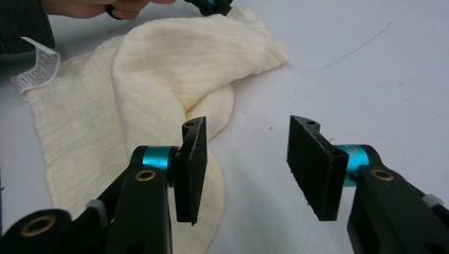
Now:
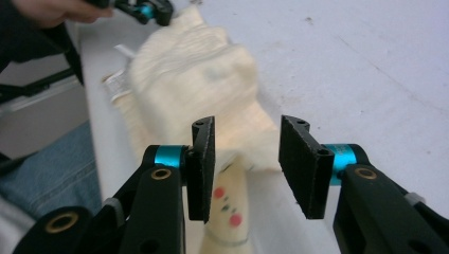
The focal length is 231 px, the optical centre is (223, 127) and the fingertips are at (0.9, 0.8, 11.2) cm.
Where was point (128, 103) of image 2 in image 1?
[37, 92]
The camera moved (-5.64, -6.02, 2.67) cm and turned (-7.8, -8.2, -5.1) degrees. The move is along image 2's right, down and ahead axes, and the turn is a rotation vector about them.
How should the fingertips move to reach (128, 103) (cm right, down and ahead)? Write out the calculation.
Match in image 1: (37, 92)
Lens distortion: small
Without the rotation = (37, 92) rotated by (7.8, 8.2, 5.1) degrees = (86, 50)
Shift in y = 50 - 103 = -53 px
Pixels from centre = 50 - 127 = -77 px
Depth = (focal length * move down - pixels from centre * move ahead) / shift = (231 * (-6.02) - (-77) * 2.67) / (-53) = (-1390.62 - (-205.59)) / (-53) = -1185.03 / (-53) = 22.4 cm
Right of the camera = (x - centre x) * depth / focal length = (128 - 223) * 22.4 / 231 = -9.2 cm
Down from the camera = (y - centre y) * depth / focal length = (103 - 127) * 22.4 / 231 = -2.3 cm
Offset = (right, down, depth) - fingertips = (-9.2, -2.3, 22.4) - (0.9, 0.8, 11.2) = (-10.1, -3.1, 11.2) cm
Would closing now pinch that exact spot? no
